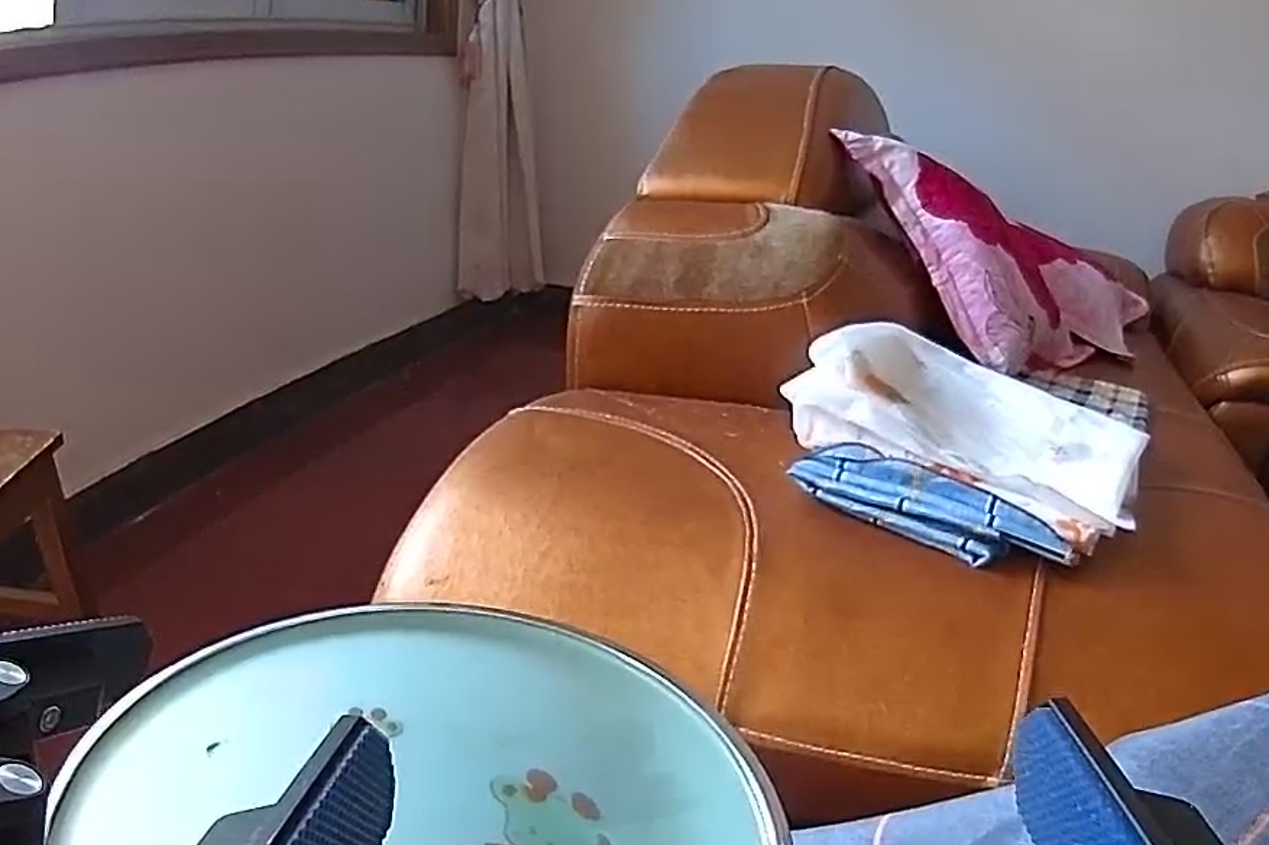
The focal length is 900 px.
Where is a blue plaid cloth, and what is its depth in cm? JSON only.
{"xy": [854, 479], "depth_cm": 86.5}
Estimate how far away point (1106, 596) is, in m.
0.767
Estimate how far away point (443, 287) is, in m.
2.498
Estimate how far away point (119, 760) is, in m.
0.235
